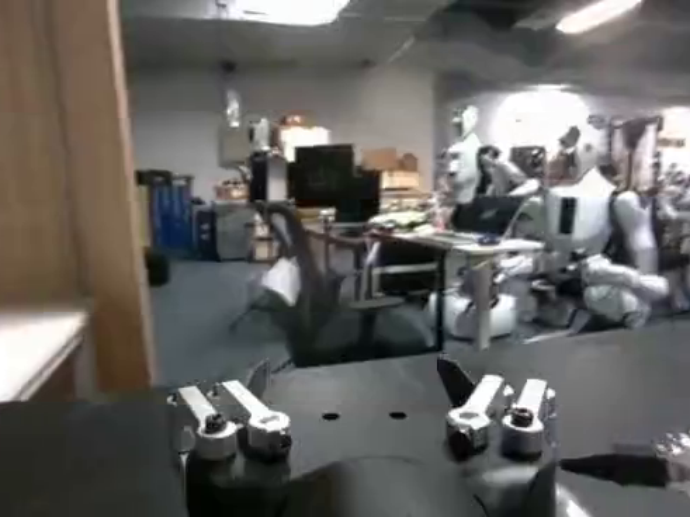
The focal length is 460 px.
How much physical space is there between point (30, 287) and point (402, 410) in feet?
3.939

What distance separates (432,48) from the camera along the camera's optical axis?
6.718 metres

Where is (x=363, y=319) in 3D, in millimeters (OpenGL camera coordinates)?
(64, -218, -1661)

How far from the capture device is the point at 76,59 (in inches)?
41.47

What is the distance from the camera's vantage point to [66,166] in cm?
126.0

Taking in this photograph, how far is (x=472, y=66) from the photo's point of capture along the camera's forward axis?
6.665 meters

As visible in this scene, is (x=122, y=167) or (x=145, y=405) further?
(x=122, y=167)

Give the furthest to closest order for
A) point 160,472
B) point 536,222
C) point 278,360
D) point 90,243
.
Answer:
point 278,360 → point 536,222 → point 90,243 → point 160,472

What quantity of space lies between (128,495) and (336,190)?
213.9cm

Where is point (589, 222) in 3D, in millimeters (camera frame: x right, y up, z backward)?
(1023, 150, -1963)

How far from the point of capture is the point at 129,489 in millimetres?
405

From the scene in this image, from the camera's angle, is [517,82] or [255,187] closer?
[255,187]

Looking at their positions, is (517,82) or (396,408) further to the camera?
(517,82)

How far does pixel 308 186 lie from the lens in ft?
8.072

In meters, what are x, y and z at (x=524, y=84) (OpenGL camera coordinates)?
(2.527, 2.442, -6.567)

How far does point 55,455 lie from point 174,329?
10.806 ft

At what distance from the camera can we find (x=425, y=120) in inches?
271.40

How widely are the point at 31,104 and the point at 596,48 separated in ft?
23.027

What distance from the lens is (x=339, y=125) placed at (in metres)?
6.941

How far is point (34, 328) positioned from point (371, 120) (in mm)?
6474

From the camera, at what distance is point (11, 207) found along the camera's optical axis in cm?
121.9

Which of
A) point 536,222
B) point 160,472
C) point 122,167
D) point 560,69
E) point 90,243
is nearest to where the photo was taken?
point 160,472

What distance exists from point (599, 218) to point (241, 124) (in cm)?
590.5
